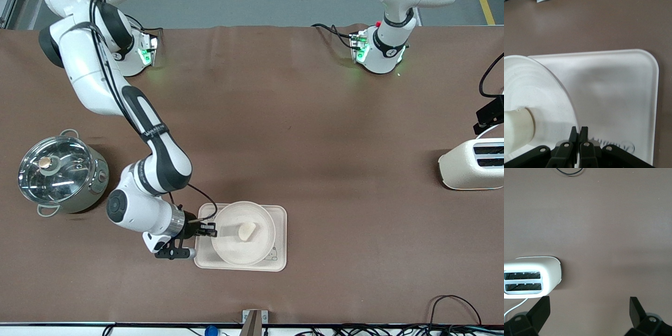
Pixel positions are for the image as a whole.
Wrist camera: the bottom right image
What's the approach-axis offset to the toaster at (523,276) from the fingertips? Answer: About 33.1 centimetres.
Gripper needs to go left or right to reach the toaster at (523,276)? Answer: Left.
